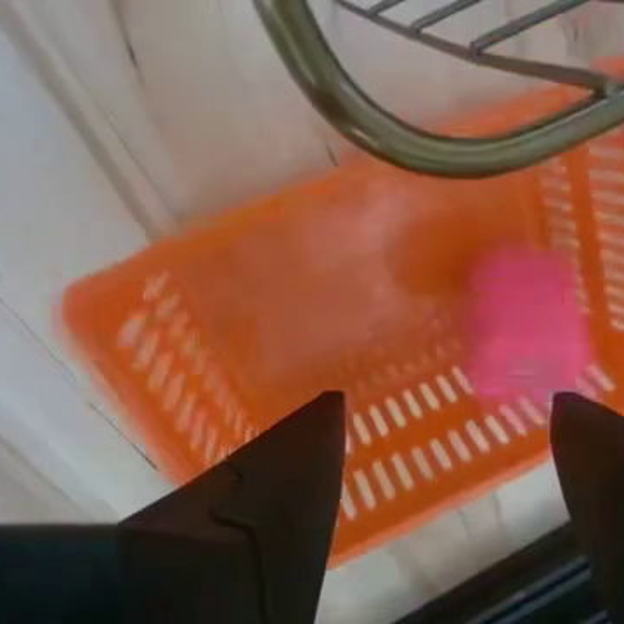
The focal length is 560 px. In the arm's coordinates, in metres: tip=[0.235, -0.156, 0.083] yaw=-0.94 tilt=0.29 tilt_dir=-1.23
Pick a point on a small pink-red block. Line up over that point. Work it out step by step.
Small pink-red block: at (529, 325)
Spot straight below the gripper: (352, 255)
Offset right in the picture ≈ 0.056 m
Offset up in the picture ≈ -0.022 m
Picture right, in the arm's axes = (cos(yaw), sin(yaw)) = (cos(-0.94), sin(-0.94)) = (0.590, -0.808)
Picture up, in the arm's axes = (-sin(yaw), cos(yaw)) = (0.808, 0.590)
Move = offset right × picture right + offset up × picture up = 0.056 × (0.590, -0.808) + (-0.022) × (0.808, 0.590) = (0.015, -0.058) m
Goal = tip + move = (0.235, -0.156) + (0.015, -0.058) = (0.250, -0.214) m
Length of the move = √(0.015² + (-0.058)²) = 0.060 m
Lined up already (within 0.02 m)? 0.060 ≥ 0.02, so no
